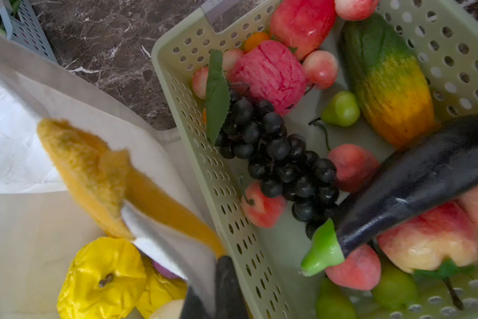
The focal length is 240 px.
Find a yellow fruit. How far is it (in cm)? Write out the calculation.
Location: (105, 283)
Endpoints: (68, 270), (139, 297)
Span in pixels = √((139 − 68)² + (297 − 270)²) = 76 px
Physical span ≈ 6.3 cm
Depth = focal length × physical span ÷ span in pixels = 240 × 6.3 ÷ 76 = 19.9 cm
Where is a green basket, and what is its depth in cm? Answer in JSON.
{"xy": [476, 76], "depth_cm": 16.4}
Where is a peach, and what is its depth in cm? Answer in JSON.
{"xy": [436, 236], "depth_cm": 16.5}
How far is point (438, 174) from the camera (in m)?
0.15
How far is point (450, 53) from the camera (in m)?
0.17
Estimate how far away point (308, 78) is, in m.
0.24
